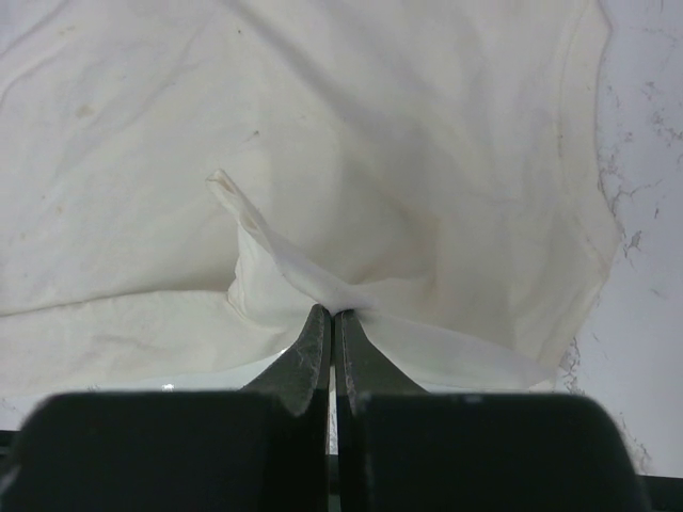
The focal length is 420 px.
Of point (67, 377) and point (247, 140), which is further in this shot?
point (67, 377)

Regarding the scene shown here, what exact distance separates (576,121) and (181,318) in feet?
1.129

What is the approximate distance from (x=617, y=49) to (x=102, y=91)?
1.301 ft

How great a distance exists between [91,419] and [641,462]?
0.383 metres

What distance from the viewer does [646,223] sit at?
11.04 inches

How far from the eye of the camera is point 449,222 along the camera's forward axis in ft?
1.007

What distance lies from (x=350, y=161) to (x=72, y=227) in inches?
10.41

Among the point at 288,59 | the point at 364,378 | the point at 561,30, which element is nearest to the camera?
the point at 364,378

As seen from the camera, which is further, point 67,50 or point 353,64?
point 67,50

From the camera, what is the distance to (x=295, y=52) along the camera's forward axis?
0.318m

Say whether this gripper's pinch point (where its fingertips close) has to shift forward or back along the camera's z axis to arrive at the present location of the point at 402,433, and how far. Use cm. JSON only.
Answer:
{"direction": "back", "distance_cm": 11.7}

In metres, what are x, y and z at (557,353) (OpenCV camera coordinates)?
(0.159, 0.071, 0.303)

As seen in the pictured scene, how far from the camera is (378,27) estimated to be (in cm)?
30.3

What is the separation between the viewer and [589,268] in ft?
0.954

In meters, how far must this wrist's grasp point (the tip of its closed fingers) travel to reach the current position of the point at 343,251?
0.180

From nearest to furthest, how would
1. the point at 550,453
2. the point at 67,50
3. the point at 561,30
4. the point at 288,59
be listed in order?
the point at 550,453 < the point at 561,30 < the point at 288,59 < the point at 67,50

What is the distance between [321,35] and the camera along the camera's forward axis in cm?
31.2

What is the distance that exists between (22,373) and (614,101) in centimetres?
56.1

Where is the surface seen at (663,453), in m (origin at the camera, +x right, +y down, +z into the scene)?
(0.232, 0.141, 0.296)

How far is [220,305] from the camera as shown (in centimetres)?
35.5

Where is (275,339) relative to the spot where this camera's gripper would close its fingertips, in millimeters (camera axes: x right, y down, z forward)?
(-51, 47, 195)

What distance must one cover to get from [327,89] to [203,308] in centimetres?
20.8

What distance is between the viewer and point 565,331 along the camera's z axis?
300mm

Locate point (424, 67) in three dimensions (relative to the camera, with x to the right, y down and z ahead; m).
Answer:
(0.061, -0.137, 0.300)

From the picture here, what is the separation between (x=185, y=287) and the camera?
360 mm

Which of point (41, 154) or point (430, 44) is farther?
point (41, 154)

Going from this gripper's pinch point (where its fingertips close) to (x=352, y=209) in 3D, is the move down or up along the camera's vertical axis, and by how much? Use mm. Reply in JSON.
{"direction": "up", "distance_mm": 57}
